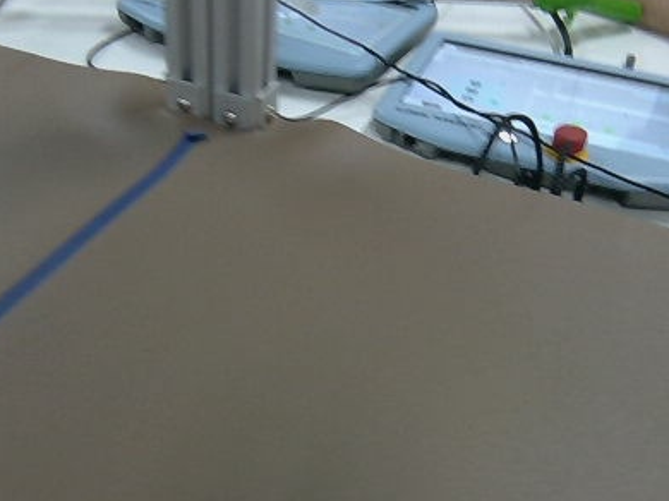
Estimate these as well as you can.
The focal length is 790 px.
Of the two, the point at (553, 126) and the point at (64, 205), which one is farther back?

The point at (553, 126)

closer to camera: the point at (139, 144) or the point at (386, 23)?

The point at (139, 144)

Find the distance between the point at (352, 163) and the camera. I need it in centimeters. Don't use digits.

Forty-nine centimetres

